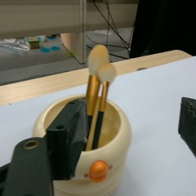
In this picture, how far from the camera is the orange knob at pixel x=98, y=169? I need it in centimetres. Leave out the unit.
15.2
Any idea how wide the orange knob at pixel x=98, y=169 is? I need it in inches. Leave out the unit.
0.6
